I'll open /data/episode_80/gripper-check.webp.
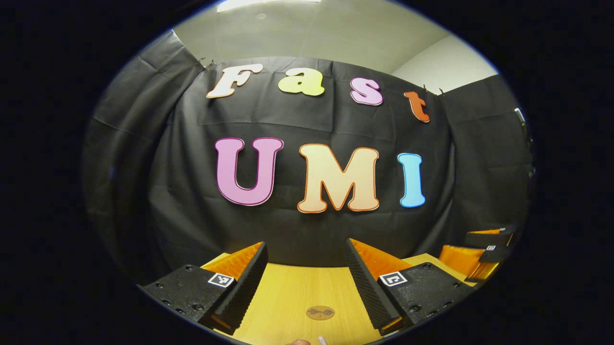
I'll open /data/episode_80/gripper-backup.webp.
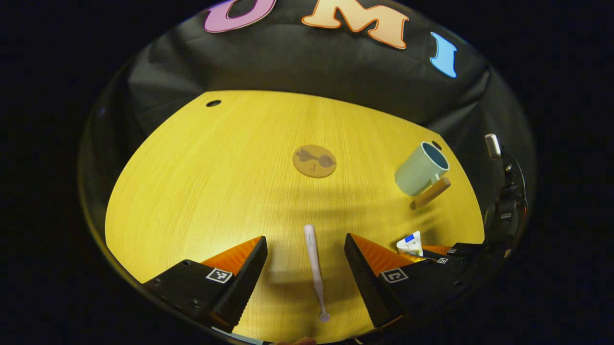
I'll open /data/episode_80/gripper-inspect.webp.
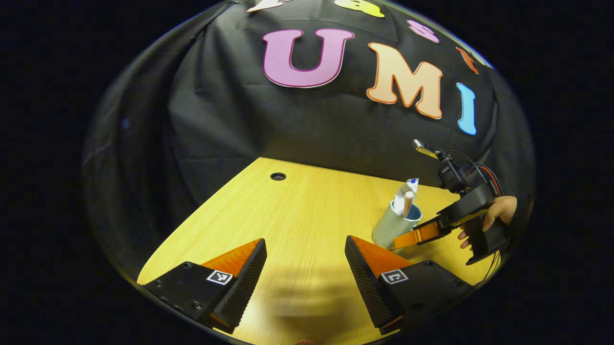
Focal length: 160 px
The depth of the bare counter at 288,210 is 363 millimetres.
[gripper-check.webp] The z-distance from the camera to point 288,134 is 603 millimetres.
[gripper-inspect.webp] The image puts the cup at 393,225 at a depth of 251 millimetres.
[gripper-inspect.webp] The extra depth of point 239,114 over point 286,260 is 242 millimetres.
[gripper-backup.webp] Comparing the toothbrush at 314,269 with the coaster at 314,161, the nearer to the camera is the toothbrush.
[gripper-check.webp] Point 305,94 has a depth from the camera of 639 millimetres.
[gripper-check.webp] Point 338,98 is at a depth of 647 millimetres.
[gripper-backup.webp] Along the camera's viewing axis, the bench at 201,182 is 218 millimetres out.
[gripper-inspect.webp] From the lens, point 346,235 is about 309 millimetres away.
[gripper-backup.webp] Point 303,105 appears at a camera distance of 447 millimetres.
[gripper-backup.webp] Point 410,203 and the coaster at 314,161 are 224 millimetres apart.
